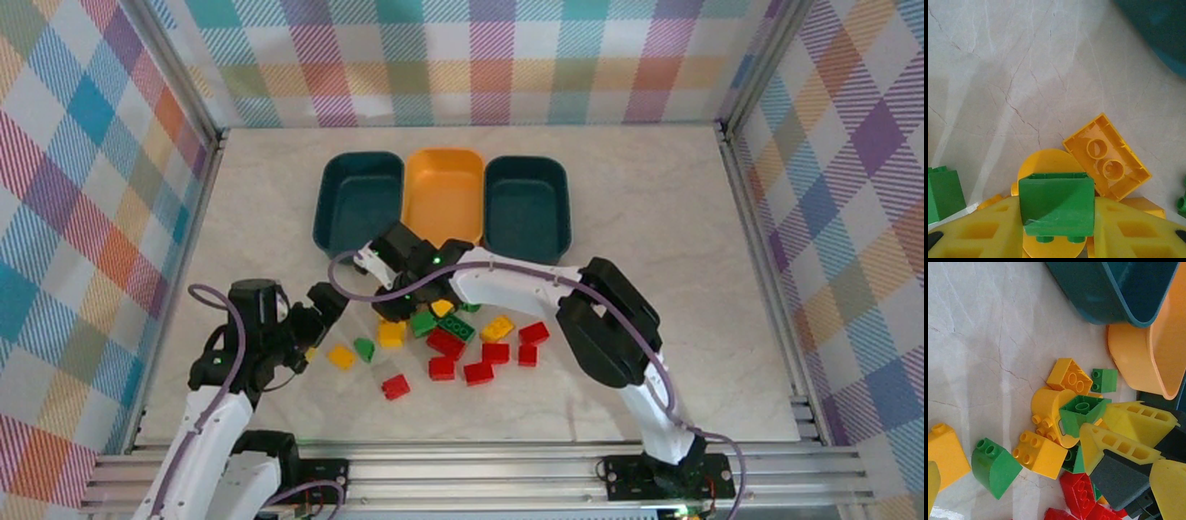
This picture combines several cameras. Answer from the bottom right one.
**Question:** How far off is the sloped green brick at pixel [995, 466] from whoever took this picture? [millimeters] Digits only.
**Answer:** 158

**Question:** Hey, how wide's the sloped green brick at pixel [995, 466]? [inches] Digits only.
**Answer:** 1.6

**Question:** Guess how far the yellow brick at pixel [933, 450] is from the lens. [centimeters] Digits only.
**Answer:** 14.2

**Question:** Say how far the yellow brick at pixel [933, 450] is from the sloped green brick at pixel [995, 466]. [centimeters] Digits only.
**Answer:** 4.5

